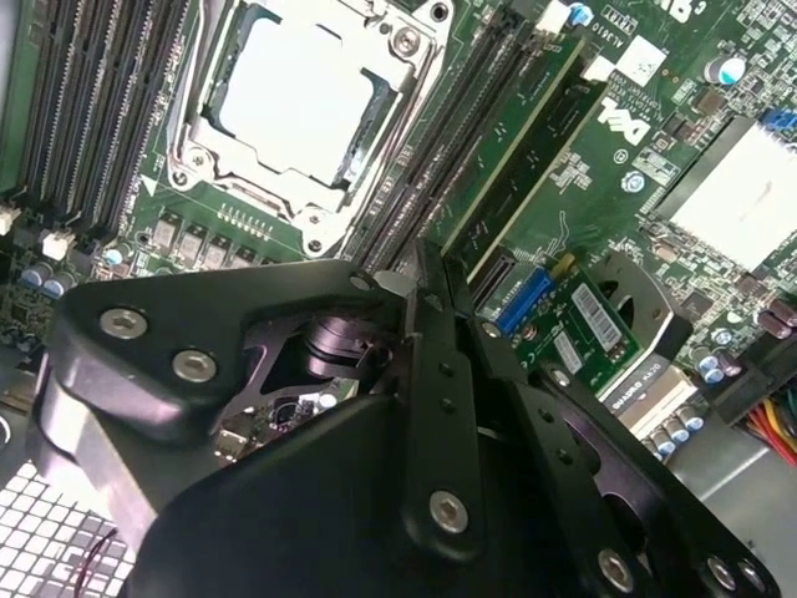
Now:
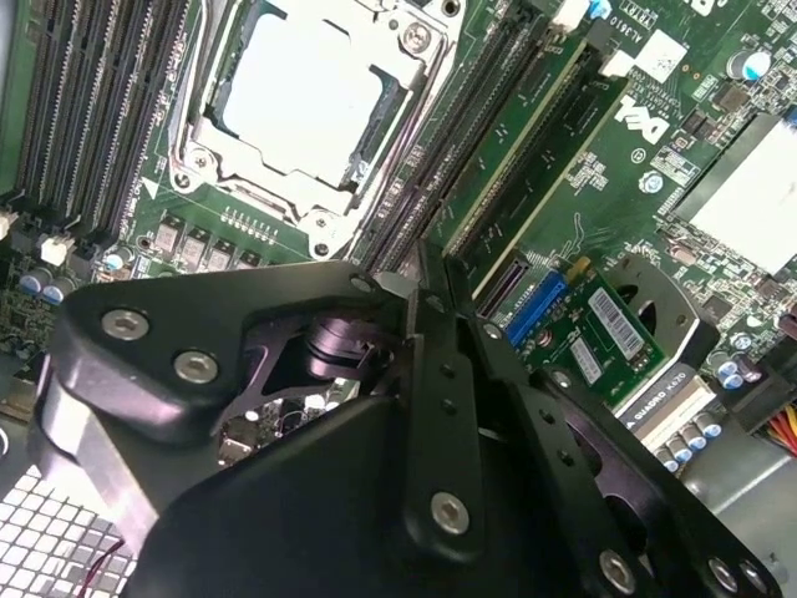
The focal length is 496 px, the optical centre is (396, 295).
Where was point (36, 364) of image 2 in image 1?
[37, 357]
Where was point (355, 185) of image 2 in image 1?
[347, 183]
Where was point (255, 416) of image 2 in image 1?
[251, 409]
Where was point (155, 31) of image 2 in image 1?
[154, 34]
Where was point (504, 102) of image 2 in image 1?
[492, 104]
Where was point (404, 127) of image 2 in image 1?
[394, 128]
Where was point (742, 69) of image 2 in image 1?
[719, 73]
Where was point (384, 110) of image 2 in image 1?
[375, 111]
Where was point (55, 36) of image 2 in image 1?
[57, 39]
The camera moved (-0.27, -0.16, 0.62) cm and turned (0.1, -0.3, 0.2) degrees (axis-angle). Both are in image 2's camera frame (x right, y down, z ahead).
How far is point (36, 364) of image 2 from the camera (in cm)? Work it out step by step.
Match in image 1: (37, 357)
Lens distortion: small
With the camera's turn undone = (37, 357) rotated by (-0.1, 0.3, -0.2) degrees = (41, 359)
Shift in x = 41 − 36 = 5 px, too small to triangulate
Estimated depth ≈ 20.7 cm
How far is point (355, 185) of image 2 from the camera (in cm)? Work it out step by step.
Match in image 1: (347, 183)
Lens distortion: small
With the camera's turn undone = (347, 183) rotated by (-0.1, 0.3, -0.2) degrees = (349, 184)
Shift in x = 349 − 355 = -6 px, too small to triangulate
Estimated depth ≈ 17.5 cm
